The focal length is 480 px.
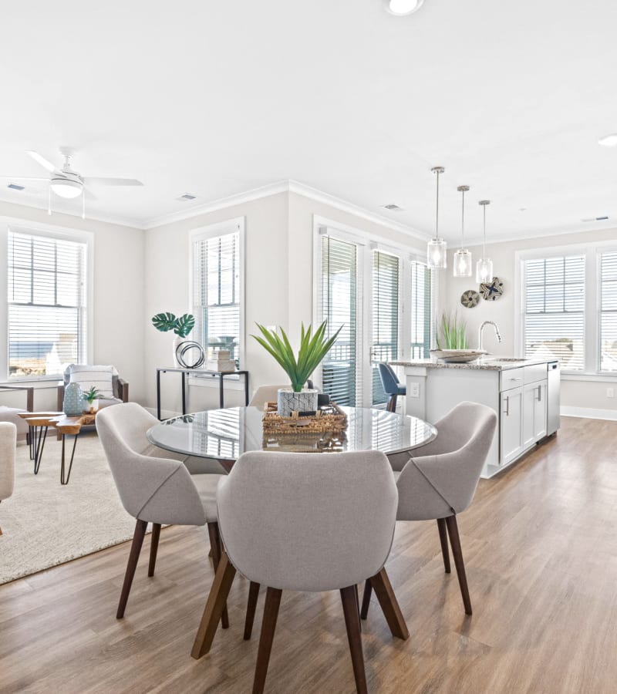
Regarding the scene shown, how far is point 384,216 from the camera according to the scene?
6.09m

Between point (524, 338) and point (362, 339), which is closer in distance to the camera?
point (362, 339)

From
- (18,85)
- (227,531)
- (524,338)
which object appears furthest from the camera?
(524,338)

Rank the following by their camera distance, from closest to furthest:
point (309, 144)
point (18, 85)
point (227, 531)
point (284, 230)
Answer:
point (227, 531) < point (18, 85) < point (309, 144) < point (284, 230)

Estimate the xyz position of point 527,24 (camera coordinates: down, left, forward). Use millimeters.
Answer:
(-1578, -1073, 2344)

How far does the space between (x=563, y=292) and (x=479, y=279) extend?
10.6 feet

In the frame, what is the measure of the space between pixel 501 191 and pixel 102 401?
4.75 meters

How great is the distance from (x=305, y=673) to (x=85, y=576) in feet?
3.99

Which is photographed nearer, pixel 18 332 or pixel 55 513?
pixel 55 513

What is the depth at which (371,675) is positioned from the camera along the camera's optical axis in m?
1.58

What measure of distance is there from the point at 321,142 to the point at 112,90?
1.55m

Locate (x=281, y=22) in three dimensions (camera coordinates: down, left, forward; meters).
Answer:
(-1.60, 0.13, 2.36)

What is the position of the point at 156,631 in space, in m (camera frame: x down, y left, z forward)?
(1.08, 0.58, 1.82)

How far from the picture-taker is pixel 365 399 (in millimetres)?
5945

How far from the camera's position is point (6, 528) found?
273 cm

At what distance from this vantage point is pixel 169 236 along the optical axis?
613 cm

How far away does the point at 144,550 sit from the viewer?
2520 mm

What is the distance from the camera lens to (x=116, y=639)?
177 cm

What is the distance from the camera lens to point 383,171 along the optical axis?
14.6 feet

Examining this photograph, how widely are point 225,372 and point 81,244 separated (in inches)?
102

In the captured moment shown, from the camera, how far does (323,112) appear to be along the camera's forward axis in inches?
129

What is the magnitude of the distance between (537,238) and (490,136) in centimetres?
382
